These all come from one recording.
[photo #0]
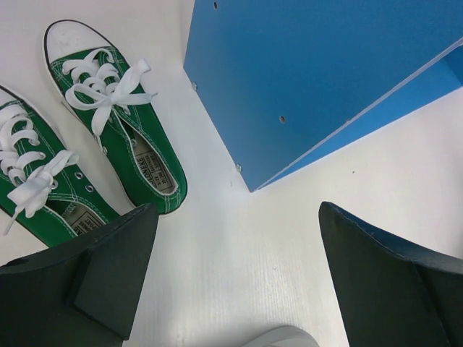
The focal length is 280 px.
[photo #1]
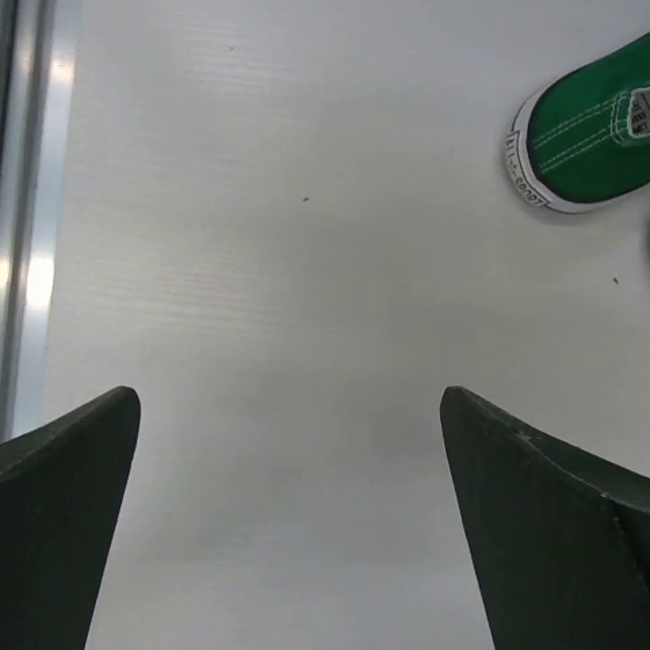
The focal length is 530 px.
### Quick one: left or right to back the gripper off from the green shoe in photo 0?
Right.

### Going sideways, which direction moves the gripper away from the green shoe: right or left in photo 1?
Left.

